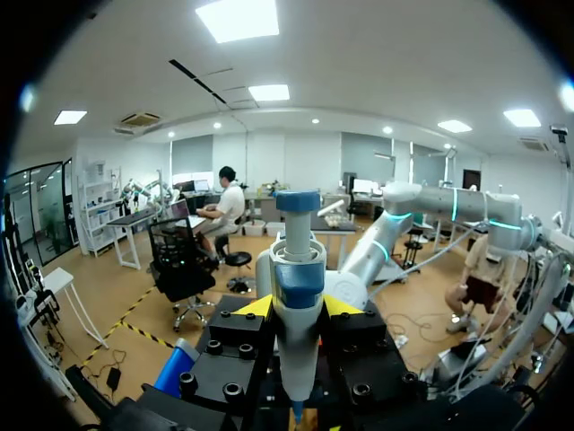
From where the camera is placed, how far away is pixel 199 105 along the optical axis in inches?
104.12

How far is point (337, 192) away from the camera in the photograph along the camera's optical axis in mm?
5252

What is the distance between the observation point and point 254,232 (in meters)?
3.79

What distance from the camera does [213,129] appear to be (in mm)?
4302

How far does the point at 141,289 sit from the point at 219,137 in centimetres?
465.5

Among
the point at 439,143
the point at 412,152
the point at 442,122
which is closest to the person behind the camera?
the point at 442,122

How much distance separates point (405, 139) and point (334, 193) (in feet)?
9.23

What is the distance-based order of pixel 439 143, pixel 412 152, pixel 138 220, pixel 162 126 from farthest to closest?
pixel 412 152 → pixel 439 143 → pixel 162 126 → pixel 138 220

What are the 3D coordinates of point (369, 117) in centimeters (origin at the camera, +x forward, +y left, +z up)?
(321.7, -148.2, 217.0)

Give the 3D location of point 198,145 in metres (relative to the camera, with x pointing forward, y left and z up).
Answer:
(4.968, 3.002, 2.449)

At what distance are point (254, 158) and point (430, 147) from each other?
577.6cm

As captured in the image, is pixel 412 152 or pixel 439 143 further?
pixel 412 152

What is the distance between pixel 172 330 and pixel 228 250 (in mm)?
1632

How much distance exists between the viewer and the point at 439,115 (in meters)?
2.36

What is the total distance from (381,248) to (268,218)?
358.1 cm

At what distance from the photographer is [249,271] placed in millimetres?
2517

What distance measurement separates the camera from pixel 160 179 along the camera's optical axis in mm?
2322

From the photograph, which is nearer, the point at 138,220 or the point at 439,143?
the point at 138,220

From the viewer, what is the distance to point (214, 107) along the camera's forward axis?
290.1 centimetres

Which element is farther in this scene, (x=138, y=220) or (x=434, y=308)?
(x=138, y=220)

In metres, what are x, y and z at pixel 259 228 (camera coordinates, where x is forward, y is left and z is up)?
(3.739, 0.719, -0.084)

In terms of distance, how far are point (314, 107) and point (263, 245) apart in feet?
9.26

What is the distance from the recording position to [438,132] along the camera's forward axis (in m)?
3.23
